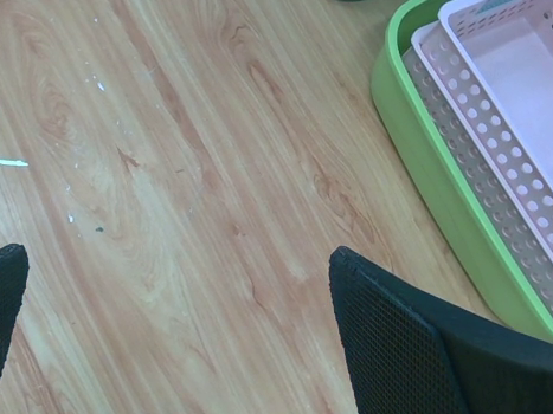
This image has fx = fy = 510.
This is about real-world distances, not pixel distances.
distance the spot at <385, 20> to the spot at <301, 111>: 0.162 meters
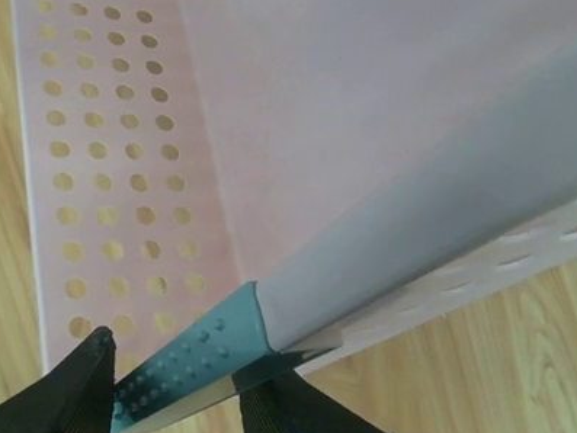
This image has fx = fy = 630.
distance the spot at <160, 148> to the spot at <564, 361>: 0.203 meters
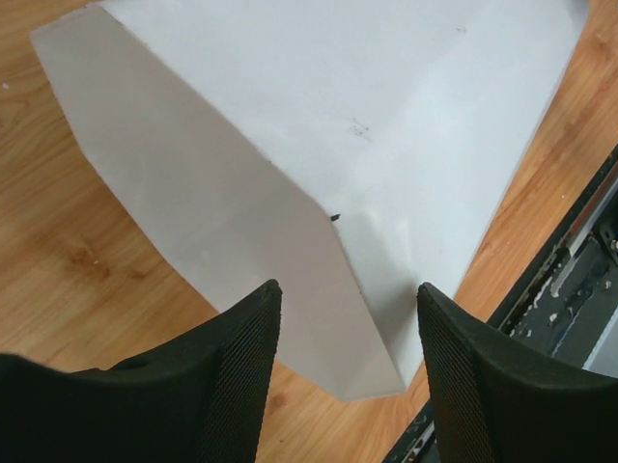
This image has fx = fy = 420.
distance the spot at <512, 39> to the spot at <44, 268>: 0.301 meters
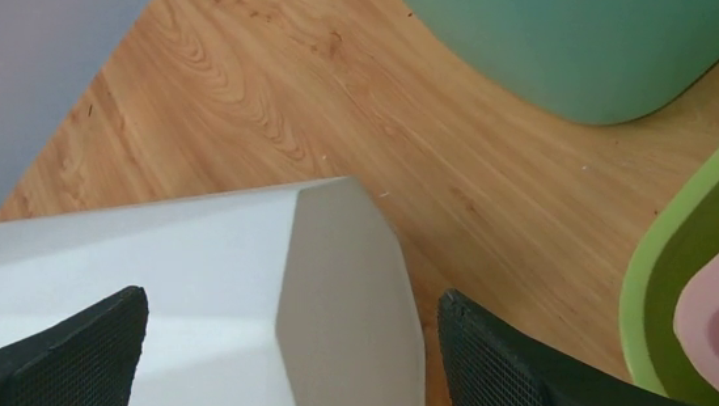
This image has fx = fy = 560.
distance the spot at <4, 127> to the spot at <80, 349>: 0.723 meters
